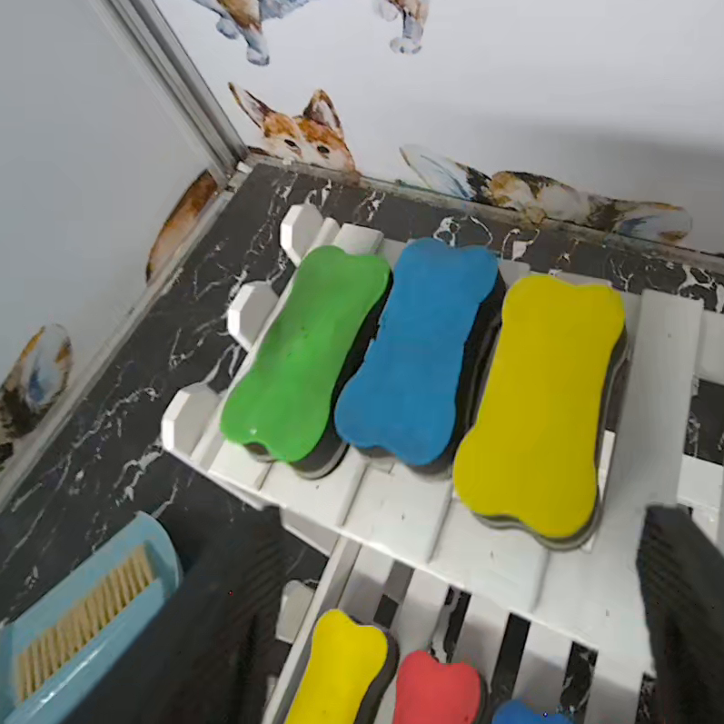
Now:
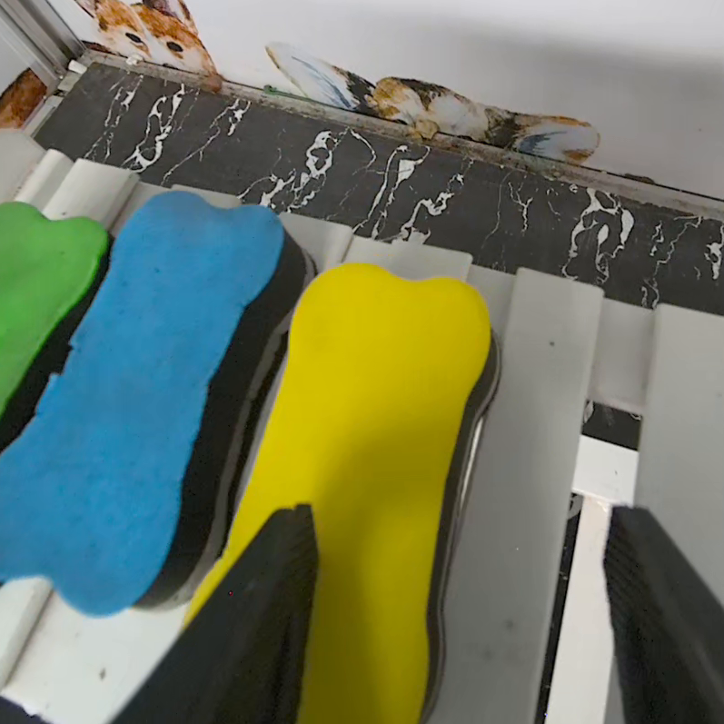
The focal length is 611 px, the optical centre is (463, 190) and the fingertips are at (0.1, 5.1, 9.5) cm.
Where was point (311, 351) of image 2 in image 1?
[516, 323]
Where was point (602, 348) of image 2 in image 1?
[703, 339]
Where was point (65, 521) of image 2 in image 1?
[390, 416]
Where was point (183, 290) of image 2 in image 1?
[441, 293]
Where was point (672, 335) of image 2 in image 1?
out of view
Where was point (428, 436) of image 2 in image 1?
[598, 371]
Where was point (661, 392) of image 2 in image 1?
out of view
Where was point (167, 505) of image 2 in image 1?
[448, 407]
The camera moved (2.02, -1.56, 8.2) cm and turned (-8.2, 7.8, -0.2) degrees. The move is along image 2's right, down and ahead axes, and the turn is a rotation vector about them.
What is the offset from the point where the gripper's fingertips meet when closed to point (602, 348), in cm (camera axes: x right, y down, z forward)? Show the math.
Same point in image 1: (703, 339)
Lens distortion: small
Corrected for the turn = (703, 339) rotated by (8.2, -7.8, 0.2) degrees = (607, 245)
Disparity in y = 245 − 348 = -103 px
Pixels from centre = 245 − 190 = 55 px
Depth = (focal length × move down − pixels from centre × move ahead) / disparity = (611 × (-1.56) − 55 × 8.2) / (-103) = (-953.16 − 451) / (-103) = -1404.16 / (-103) = 13.6 cm
Right of the camera ≈ 3.1 cm
Down from the camera ≈ 3.3 cm
From the fingertips = (right, down, depth) − fingertips = (3.1, 3.3, 13.6) − (0.1, 5.1, 9.5) = (3.0, -1.8, 4.1) cm
Would closing now pinch that exact spot? no
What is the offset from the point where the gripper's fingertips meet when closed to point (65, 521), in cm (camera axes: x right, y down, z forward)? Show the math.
Same point in image 1: (390, 416)
Lens distortion: small
Corrected for the turn = (390, 416) rotated by (8.2, -7.8, 0.2) degrees = (308, 325)
Disparity in x = 308 − 65 = 243 px
Pixels from centre = 308 − 463 = -155 px
Depth = (focal length × move right − pixels from centre × move ahead) / disparity = (611 × 2.02 − (-155) × 8.2) / 243 = (1234.22 − (-1271)) / 243 = 2505.22 / 243 = 10.3 cm
Right of the camera ≈ -6.7 cm
Down from the camera ≈ 5.2 cm
From the fingertips = (right, down, depth) − fingertips = (-6.7, 5.2, 10.3) − (0.1, 5.1, 9.5) = (-6.8, 0.1, 0.8) cm
Would closing now pinch that exact spot? no
